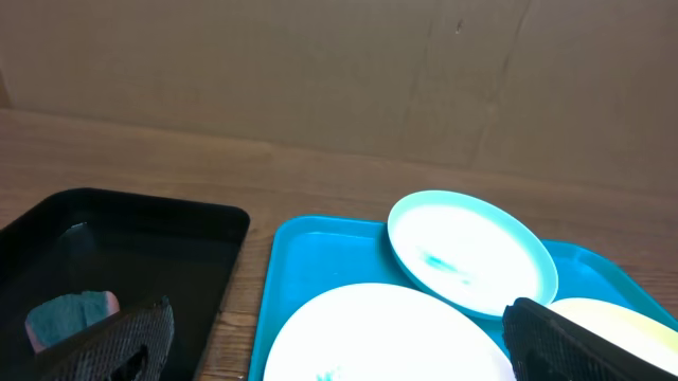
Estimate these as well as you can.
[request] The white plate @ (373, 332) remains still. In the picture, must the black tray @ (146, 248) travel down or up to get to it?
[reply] Down
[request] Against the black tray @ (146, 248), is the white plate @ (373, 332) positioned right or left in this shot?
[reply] Right
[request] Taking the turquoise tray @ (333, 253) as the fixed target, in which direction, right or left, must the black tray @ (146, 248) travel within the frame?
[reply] Right
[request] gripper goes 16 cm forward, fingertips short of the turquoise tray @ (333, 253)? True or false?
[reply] True
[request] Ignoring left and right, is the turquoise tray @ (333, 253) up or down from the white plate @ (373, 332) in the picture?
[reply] Up
